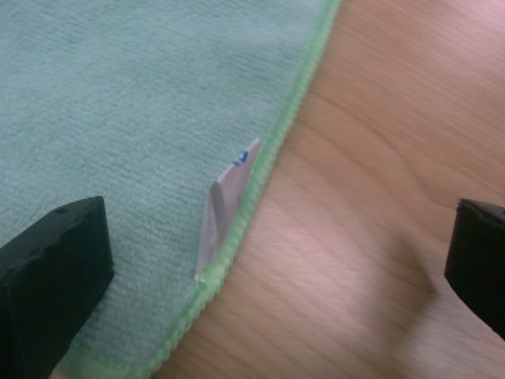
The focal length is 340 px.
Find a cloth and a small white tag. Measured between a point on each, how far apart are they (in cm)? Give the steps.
Cloth: pixel (86, 98), depth ≈ 10.6 cm
Small white tag: pixel (228, 188), depth ≈ 10.6 cm
Gap across the image ≈ 5.2 cm
Depth gap = 10.6 - 10.6 = 0.0 cm
Distance = sqrt(gap across the image^2 + depth gap^2) = sqrt(5.2^2 + 0.0^2) = 5.2 cm
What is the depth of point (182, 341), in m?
0.091
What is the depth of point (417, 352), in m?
0.094
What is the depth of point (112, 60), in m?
0.123
